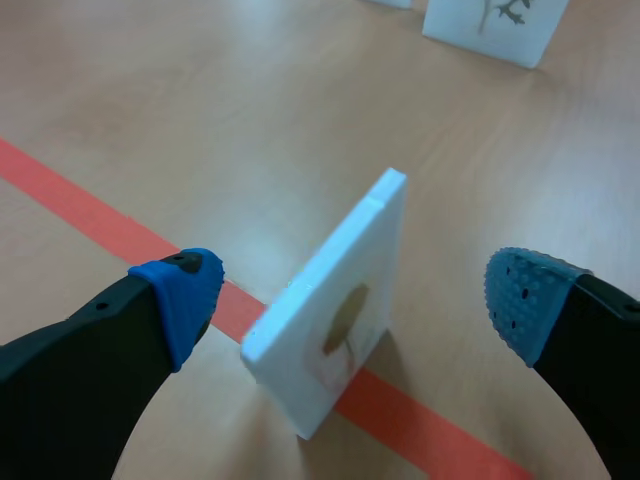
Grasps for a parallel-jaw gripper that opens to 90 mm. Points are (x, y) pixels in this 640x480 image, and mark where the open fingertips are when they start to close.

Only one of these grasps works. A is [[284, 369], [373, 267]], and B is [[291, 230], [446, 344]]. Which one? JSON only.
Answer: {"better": "B", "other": "too_narrow"}

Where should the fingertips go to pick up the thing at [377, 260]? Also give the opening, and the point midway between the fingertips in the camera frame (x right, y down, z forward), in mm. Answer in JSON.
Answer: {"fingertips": [[222, 440], [411, 223]], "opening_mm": 78, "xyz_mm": [2, 18, 103]}

